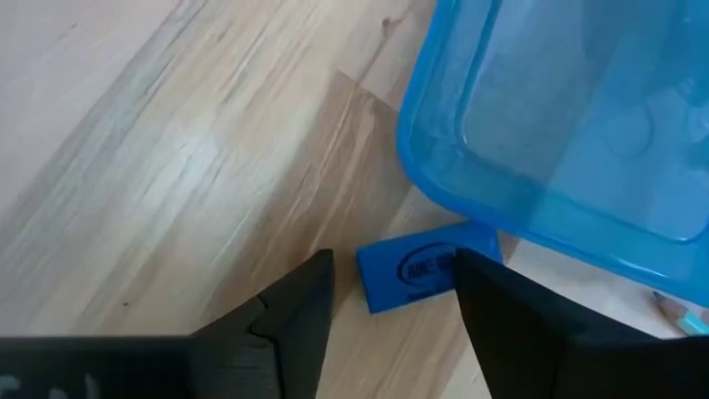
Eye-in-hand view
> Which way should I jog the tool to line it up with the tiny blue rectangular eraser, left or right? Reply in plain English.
To grasp the tiny blue rectangular eraser, the jaws have to slide right.
